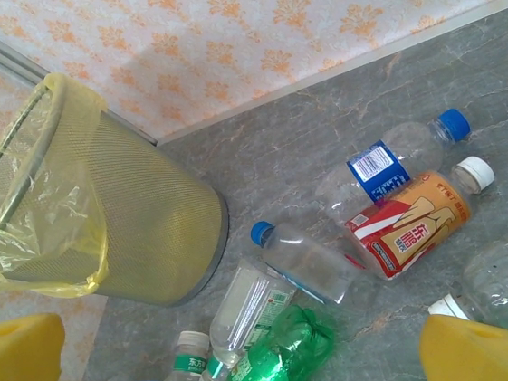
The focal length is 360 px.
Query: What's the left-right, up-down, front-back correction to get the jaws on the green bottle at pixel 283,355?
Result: right: 0.039 m, down: 0.203 m and forward: 0.163 m
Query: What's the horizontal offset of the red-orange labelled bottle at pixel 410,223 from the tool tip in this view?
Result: right: 0.143 m
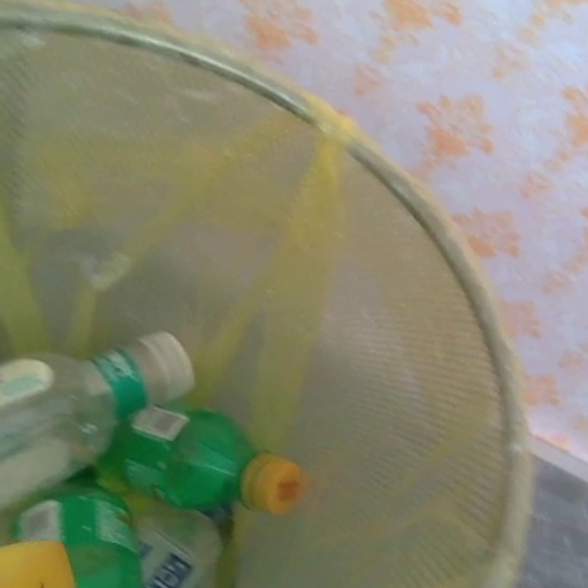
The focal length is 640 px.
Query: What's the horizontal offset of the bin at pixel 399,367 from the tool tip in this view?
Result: right: 0.014 m
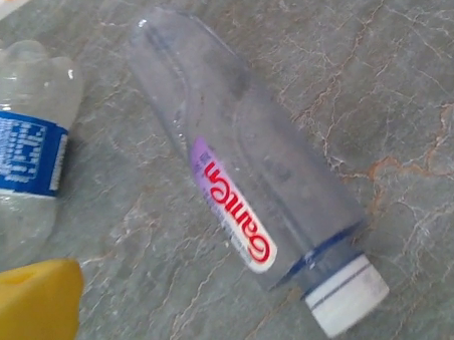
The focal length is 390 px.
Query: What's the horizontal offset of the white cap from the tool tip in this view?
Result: right: 0.027 m
